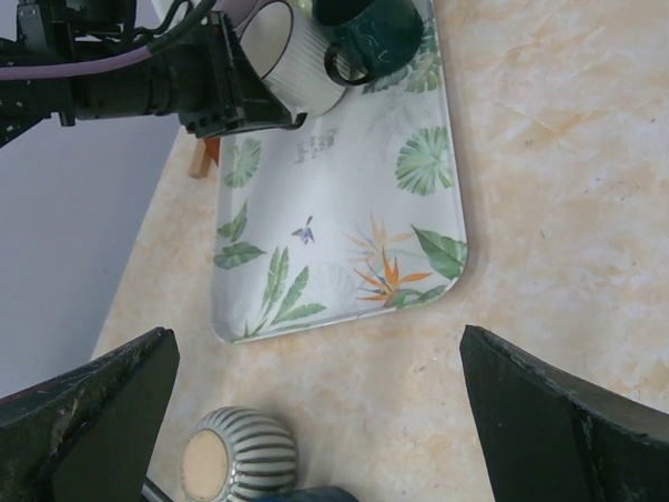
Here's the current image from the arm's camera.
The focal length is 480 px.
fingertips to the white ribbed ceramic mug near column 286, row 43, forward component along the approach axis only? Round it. 37 cm in the pointing direction.
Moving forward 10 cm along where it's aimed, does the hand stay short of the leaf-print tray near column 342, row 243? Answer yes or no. Yes
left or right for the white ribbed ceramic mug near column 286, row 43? Left, that's it.
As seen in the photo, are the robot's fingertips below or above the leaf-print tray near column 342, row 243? The robot's fingertips appear below the leaf-print tray near column 342, row 243 in the photo.
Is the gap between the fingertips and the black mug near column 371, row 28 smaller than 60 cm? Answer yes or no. Yes
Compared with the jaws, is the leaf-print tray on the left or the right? Should be right.
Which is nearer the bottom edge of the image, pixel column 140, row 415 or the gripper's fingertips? Pixel column 140, row 415 is nearer the bottom of the image than the gripper's fingertips.
